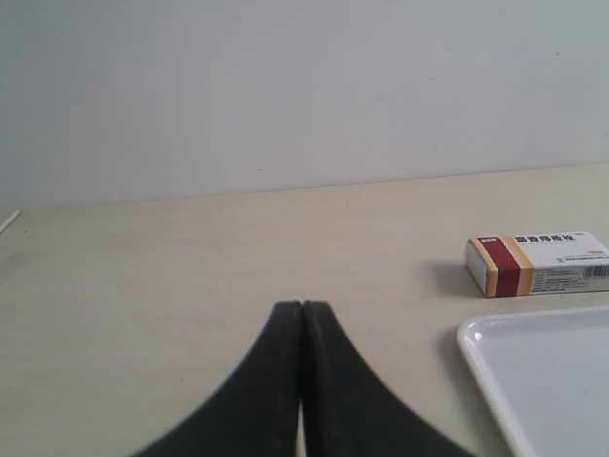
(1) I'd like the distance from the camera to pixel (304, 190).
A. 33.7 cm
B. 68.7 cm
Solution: B.
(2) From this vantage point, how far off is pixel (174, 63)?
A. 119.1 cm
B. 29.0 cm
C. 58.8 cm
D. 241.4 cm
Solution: C.
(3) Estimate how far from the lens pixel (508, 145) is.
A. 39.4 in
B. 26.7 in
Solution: B.
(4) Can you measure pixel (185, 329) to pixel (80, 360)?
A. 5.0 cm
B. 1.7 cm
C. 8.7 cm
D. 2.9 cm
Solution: C.
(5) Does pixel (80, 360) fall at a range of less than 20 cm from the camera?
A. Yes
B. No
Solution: B.
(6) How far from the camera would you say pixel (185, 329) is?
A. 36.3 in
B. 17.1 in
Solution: B.
